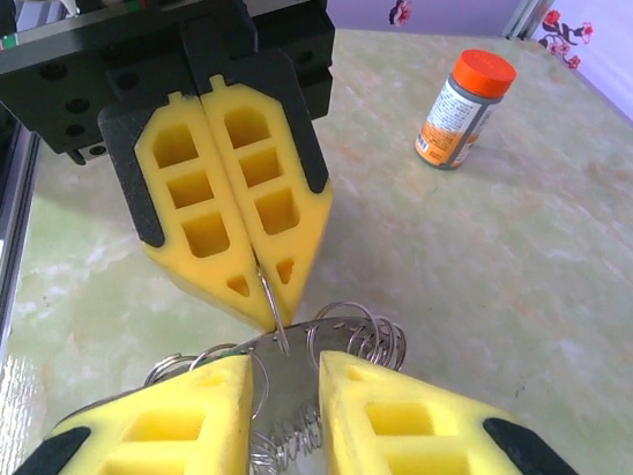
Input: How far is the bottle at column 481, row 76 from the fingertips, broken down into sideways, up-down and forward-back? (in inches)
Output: 6.8 inches right, 0.2 inches up and 12.7 inches forward.
